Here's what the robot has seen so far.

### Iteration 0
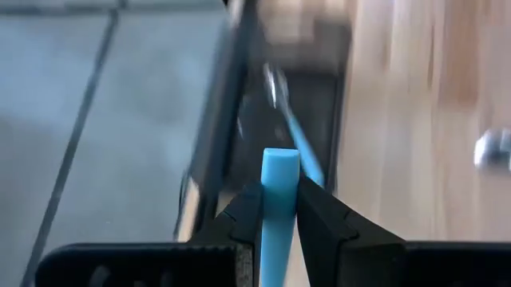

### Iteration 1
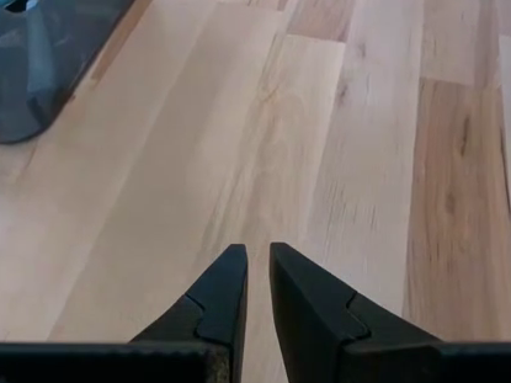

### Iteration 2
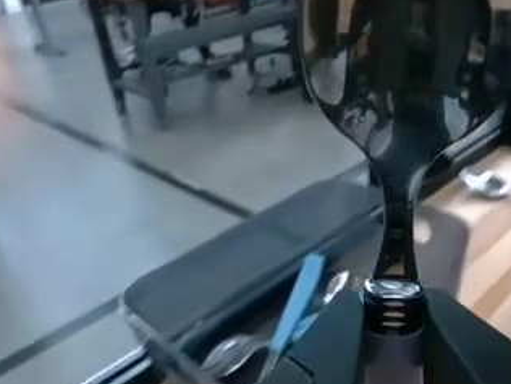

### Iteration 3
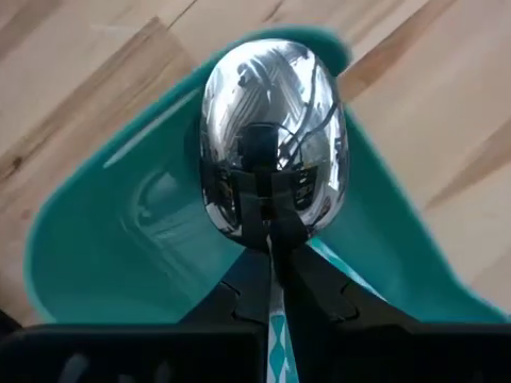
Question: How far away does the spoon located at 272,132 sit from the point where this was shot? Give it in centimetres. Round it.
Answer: 9 centimetres

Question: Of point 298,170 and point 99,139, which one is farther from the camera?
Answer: point 99,139

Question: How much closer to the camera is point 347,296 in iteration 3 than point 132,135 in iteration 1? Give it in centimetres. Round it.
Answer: 14 centimetres

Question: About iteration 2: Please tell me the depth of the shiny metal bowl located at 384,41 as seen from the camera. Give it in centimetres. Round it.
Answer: 8 centimetres

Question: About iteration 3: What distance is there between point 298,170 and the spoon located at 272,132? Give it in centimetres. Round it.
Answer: 1 centimetre

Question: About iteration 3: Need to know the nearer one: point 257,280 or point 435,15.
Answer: point 257,280

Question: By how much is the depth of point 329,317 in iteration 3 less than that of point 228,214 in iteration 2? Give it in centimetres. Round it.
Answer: 235 centimetres

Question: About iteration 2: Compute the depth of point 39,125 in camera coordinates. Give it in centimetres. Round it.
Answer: 396 centimetres

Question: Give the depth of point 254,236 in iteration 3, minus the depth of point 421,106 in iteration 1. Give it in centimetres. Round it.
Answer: -13 centimetres

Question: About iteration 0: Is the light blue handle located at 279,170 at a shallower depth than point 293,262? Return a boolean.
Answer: true

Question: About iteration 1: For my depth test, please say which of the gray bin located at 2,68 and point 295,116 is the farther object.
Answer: point 295,116

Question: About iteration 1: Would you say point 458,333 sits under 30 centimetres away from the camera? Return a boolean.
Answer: true

